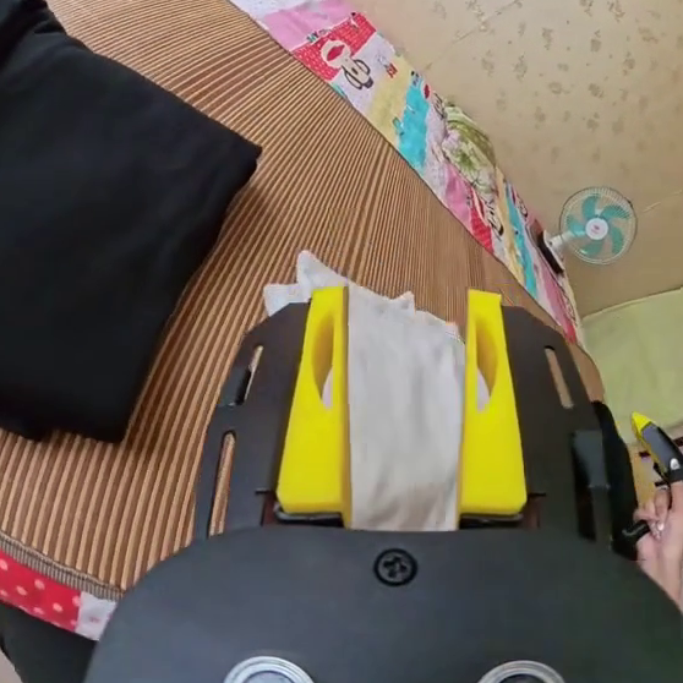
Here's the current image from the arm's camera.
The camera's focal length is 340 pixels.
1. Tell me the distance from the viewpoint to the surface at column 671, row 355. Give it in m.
The surface at column 671, row 355 lies at roughly 1.67 m from the camera.
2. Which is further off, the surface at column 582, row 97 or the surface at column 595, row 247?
Between the surface at column 582, row 97 and the surface at column 595, row 247, the more distant from the lens is the surface at column 595, row 247.
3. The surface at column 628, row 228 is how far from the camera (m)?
Seen from the camera, the surface at column 628, row 228 lies at a depth of 1.24 m.
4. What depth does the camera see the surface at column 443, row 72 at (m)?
The surface at column 443, row 72 appears at a camera distance of 1.21 m.
